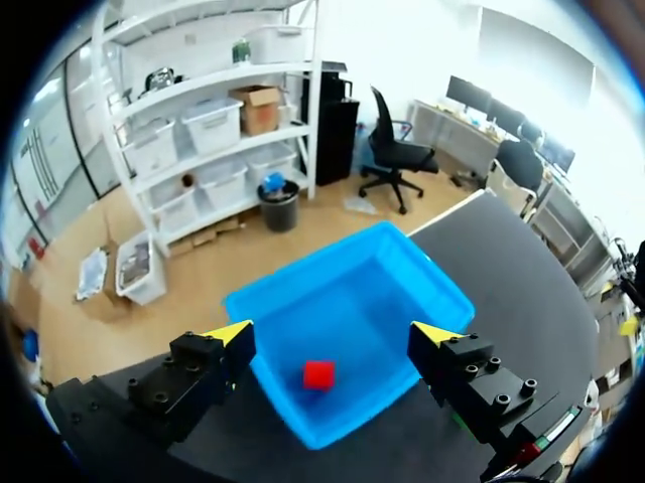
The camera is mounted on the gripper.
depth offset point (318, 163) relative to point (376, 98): 44.4 cm.
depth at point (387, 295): 28.5 cm.
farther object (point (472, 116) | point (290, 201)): Point (472, 116).
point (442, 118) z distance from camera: 216.0 cm.
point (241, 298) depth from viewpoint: 19.6 cm.
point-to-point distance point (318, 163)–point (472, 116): 211.5 cm.
